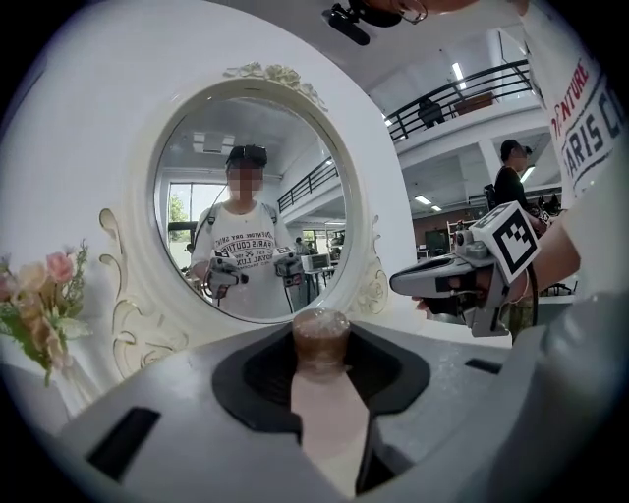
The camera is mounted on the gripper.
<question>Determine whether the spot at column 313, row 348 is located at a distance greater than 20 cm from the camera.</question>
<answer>no</answer>
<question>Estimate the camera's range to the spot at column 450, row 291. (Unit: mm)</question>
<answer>Roughly 139 mm from the viewpoint.</answer>
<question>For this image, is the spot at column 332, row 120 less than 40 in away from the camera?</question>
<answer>yes</answer>
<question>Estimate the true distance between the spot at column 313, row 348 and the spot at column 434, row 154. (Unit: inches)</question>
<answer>I get 122.5 in.</answer>
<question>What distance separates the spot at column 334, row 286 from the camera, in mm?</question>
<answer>It's about 368 mm away.</answer>
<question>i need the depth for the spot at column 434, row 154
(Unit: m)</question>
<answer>Its depth is about 1.814 m.</answer>
